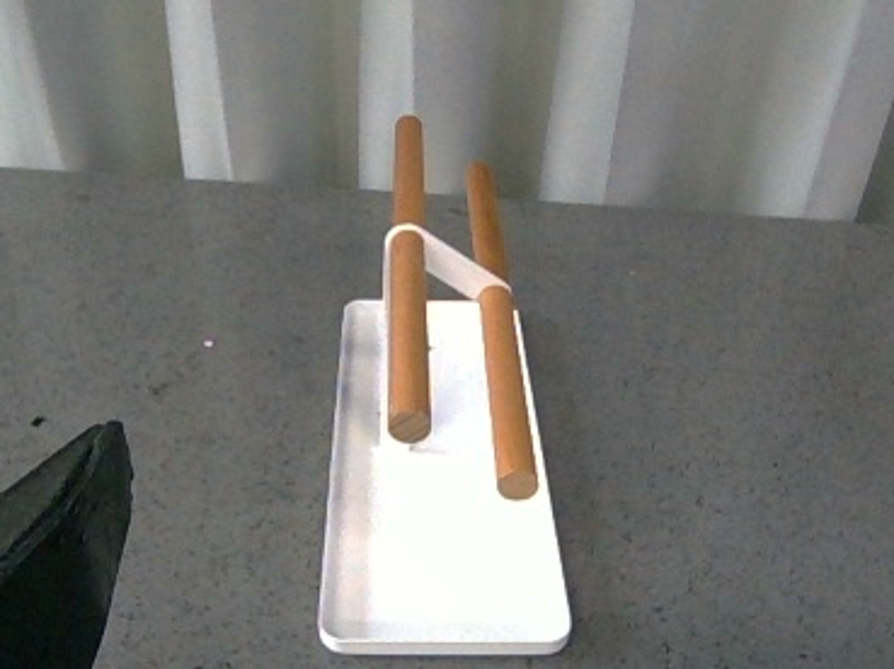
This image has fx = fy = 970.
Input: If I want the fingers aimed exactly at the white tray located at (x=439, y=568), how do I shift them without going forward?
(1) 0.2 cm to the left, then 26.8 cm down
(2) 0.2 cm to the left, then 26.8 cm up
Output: 1
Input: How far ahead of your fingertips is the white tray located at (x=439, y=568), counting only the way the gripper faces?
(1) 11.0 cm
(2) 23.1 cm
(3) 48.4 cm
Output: 2
